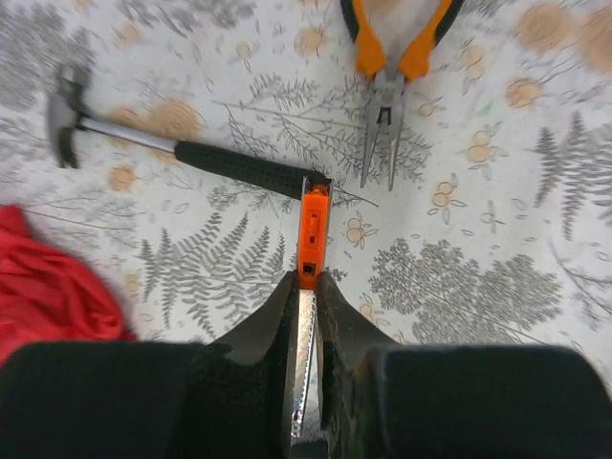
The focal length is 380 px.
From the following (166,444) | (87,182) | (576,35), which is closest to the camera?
(166,444)

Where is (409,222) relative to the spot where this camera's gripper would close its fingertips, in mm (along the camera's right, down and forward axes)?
(67, -26, 99)

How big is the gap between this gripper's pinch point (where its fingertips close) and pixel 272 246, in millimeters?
121

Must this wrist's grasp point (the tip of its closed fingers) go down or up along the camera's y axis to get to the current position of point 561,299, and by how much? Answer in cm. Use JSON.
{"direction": "down", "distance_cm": 2.3}

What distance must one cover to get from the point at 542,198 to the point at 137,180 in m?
0.28

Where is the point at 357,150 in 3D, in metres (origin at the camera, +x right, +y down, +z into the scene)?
(0.032, -0.056, 0.250)

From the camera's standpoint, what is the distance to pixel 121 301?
29.3cm

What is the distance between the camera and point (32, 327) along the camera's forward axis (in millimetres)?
252

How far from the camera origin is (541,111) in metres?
0.23

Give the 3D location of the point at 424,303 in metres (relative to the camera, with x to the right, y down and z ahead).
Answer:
(0.077, 0.047, 0.252)

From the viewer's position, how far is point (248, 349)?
7.3 cm

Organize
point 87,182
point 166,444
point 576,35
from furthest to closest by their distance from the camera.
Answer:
1. point 87,182
2. point 576,35
3. point 166,444

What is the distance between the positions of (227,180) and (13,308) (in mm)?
174

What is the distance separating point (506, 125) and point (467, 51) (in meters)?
0.05

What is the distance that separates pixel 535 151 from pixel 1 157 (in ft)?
1.30

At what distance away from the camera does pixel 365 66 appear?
22.9 cm

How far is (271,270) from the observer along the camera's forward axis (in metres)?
0.27

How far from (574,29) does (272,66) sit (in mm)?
187

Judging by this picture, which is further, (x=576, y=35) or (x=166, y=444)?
(x=576, y=35)

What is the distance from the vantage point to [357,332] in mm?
85

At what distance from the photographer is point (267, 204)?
26.5 centimetres

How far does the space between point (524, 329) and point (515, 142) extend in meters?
0.12

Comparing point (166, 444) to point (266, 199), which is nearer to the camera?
point (166, 444)

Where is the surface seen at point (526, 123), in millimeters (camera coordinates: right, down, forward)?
(135, -68, 230)

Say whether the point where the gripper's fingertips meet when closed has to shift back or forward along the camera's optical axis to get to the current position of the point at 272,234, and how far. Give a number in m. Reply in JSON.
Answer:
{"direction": "forward", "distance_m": 0.117}

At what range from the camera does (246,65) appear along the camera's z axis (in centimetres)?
25.8

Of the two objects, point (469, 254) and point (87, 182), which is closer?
point (469, 254)
